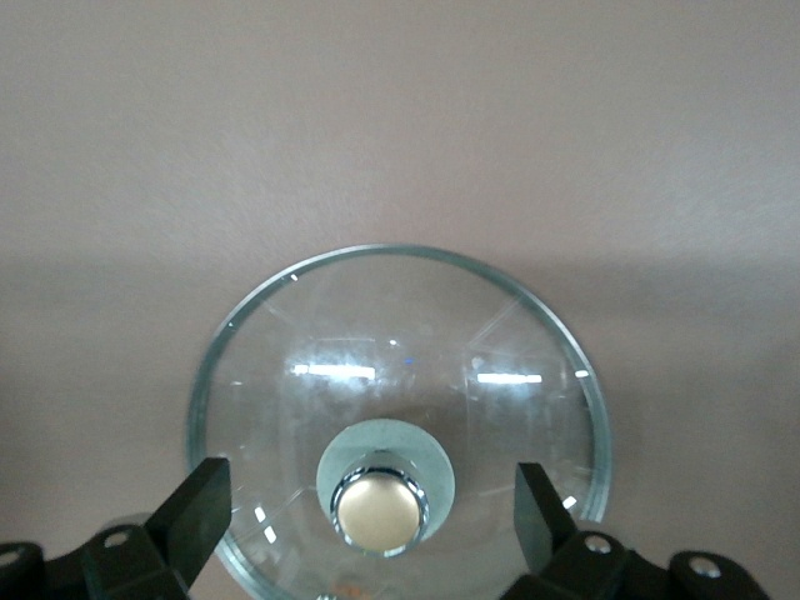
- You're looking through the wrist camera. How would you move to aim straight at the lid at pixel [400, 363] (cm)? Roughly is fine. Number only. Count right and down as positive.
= [+1, -2]
